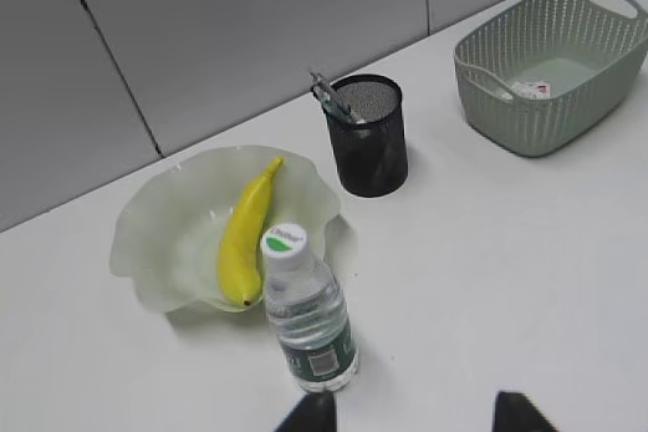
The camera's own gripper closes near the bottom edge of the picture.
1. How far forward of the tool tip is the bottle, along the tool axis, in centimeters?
Close to 28.3 centimeters.
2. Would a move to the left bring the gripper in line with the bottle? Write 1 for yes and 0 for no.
1
